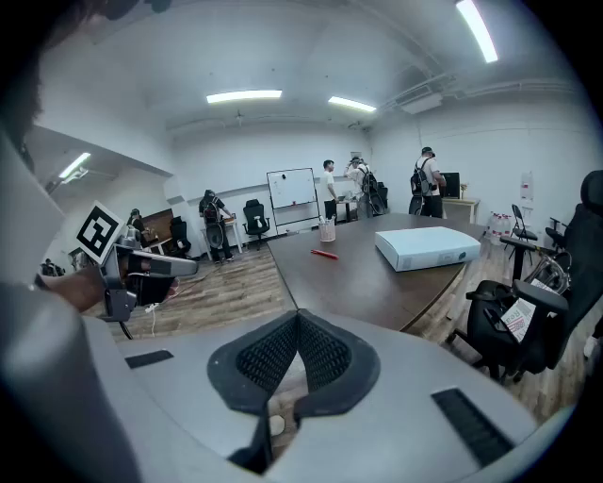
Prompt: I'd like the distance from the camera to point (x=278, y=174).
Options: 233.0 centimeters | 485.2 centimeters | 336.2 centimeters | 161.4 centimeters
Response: 336.2 centimeters

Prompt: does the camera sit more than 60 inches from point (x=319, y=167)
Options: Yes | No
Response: Yes

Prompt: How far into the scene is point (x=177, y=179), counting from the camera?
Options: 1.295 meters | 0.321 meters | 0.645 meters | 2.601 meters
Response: 2.601 meters

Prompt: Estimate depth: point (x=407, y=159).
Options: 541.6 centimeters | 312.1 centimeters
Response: 312.1 centimeters

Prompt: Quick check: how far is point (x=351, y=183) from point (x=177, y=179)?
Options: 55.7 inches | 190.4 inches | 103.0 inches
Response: 190.4 inches

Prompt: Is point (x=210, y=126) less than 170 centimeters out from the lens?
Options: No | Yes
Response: No

